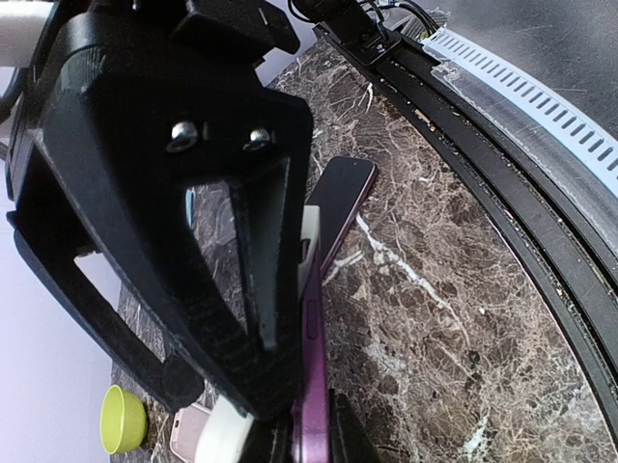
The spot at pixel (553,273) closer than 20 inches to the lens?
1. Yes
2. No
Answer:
1
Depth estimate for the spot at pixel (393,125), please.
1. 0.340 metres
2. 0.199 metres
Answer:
1
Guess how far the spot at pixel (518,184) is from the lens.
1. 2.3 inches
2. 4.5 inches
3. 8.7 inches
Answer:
3
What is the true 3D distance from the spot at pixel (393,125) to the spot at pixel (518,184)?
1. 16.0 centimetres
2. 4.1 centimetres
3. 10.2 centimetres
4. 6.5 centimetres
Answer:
1
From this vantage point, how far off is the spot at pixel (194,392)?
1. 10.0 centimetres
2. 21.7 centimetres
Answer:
1
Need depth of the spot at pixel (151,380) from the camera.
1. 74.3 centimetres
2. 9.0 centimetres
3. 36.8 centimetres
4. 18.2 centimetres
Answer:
2
